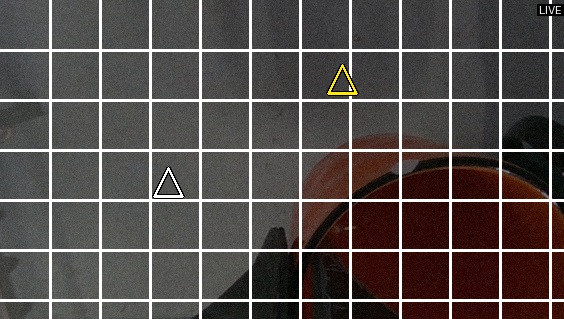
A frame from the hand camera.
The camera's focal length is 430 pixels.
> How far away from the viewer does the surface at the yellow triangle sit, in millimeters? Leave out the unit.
235
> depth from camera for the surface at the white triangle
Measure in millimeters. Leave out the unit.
247
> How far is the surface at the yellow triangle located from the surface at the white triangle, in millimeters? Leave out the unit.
113
